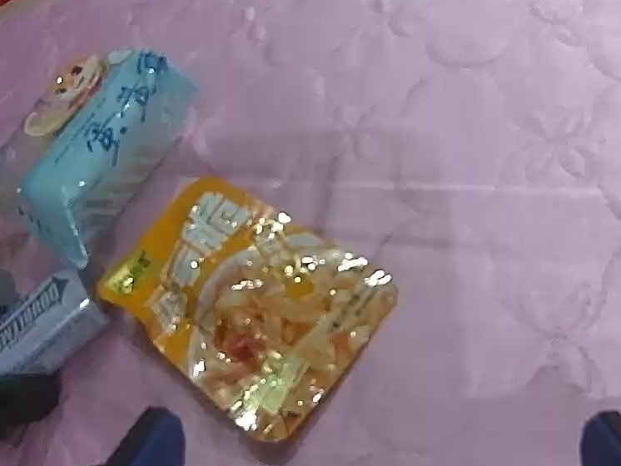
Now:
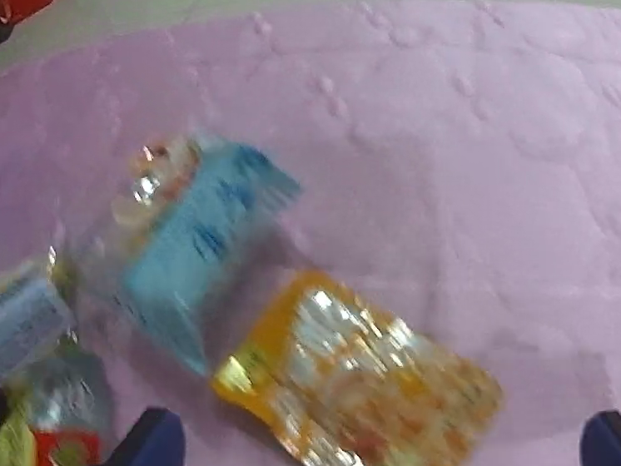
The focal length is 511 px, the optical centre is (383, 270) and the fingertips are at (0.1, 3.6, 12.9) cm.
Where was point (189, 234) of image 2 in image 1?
[84, 135]
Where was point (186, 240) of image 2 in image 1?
[81, 139]
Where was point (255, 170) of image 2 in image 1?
[152, 71]
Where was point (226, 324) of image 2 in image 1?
[119, 231]
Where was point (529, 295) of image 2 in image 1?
[434, 192]
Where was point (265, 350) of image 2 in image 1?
[153, 254]
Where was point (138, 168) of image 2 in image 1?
[53, 86]
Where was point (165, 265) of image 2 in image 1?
[59, 165]
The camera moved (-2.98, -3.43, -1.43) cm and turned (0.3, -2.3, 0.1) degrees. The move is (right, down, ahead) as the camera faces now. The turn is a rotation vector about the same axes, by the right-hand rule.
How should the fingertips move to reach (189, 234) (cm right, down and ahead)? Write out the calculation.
Match in image 1: (84, 135)
Lens distortion: too large to triangulate
Depth by eye ≈ 17.5 cm
Right of the camera ≈ -7.0 cm
Down from the camera ≈ -1.3 cm
Offset = (right, down, depth) − fingertips = (-7.0, -1.3, 17.5) − (0.1, 3.6, 12.9) = (-7.1, -4.9, 4.6) cm
Between the fingers? no
